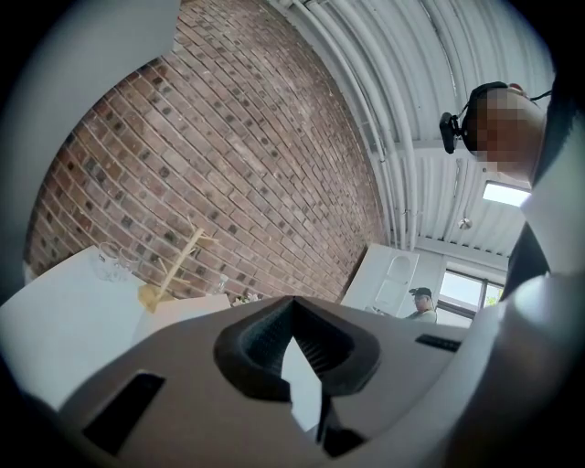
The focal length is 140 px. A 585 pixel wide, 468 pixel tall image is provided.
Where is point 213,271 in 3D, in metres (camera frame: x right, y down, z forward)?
(-0.358, 0.187, 0.569)

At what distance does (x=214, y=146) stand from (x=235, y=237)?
405mm

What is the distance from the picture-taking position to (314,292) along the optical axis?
108.5 centimetres

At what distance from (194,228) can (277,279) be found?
0.537 metres

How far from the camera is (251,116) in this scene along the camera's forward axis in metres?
0.532

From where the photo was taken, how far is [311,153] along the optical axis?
791mm

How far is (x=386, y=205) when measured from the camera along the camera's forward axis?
1692 mm

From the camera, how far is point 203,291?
0.549 meters

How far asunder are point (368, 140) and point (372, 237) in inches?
46.12

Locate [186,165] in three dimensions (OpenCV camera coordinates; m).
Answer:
(-0.407, -0.248, 0.427)

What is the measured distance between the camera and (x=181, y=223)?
0.459 metres

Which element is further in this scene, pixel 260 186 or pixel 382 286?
pixel 382 286

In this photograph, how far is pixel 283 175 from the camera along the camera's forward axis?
707mm

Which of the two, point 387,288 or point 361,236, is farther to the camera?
point 361,236

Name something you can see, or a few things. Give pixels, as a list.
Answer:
- person (422,304)

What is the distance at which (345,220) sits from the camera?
116.6 centimetres

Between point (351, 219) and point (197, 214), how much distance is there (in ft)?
3.900

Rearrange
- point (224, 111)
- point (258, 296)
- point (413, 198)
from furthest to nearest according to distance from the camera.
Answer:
1. point (413, 198)
2. point (258, 296)
3. point (224, 111)
